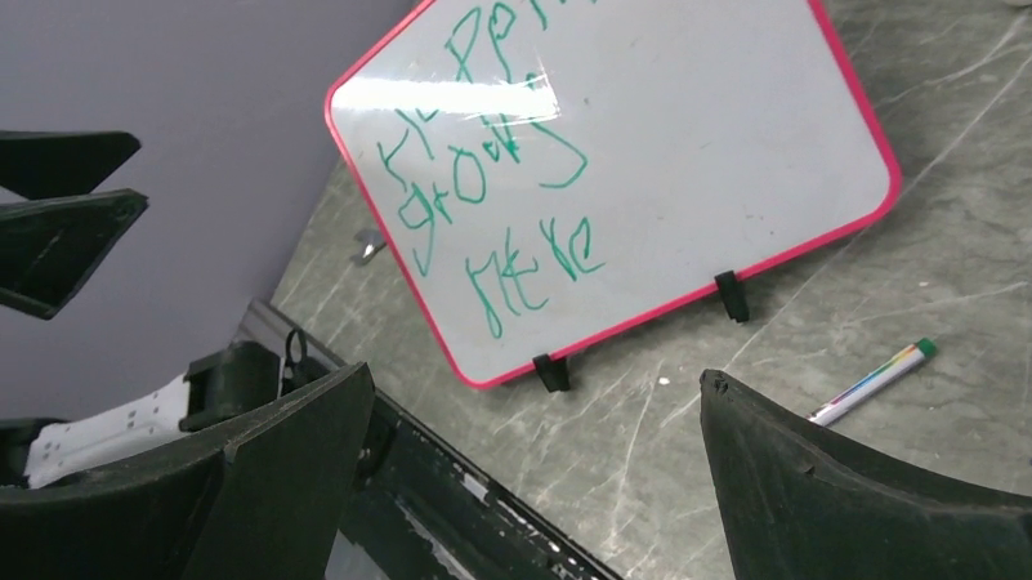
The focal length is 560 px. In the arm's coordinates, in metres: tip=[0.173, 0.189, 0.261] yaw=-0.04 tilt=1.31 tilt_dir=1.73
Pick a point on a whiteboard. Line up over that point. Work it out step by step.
Whiteboard: pixel (606, 148)
Where the gripper would land: (786, 461)
Error right in the picture ≈ -0.065 m
Error up in the picture ≈ 0.200 m
Picture right, in the arm's axes = (cos(yaw), sin(yaw)) = (cos(-0.04), sin(-0.04)) = (0.999, -0.040)
Picture up, in the arm's axes = (-sin(yaw), cos(yaw)) = (0.040, 0.999)
Move = error right × picture right + error up × picture up = -0.065 × (0.999, -0.040) + 0.200 × (0.040, 0.999) = (-0.057, 0.202) m
Goal = tip + move = (0.173, 0.189) + (-0.057, 0.202) = (0.116, 0.391) m
Length of the move = √((-0.057)² + 0.202²) = 0.210 m
Lined up already (within 0.02 m)? 0.210 ≥ 0.02, so no
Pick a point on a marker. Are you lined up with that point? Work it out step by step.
Marker: pixel (920, 351)
Where the gripper would land: (786, 461)
Error right in the picture ≈ 0.082 m
Error up in the picture ≈ 0.054 m
Picture right, in the arm's axes = (cos(yaw), sin(yaw)) = (cos(-0.04), sin(-0.04)) = (0.999, -0.040)
Picture up, in the arm's axes = (-sin(yaw), cos(yaw)) = (0.040, 0.999)
Move = error right × picture right + error up × picture up = 0.082 × (0.999, -0.040) + 0.054 × (0.040, 0.999) = (0.084, 0.051) m
Goal = tip + move = (0.173, 0.189) + (0.084, 0.051) = (0.257, 0.240) m
Length of the move = √(0.084² + 0.051²) = 0.098 m
Lined up (within 0.02 m)? 0.098 ≥ 0.02, so no
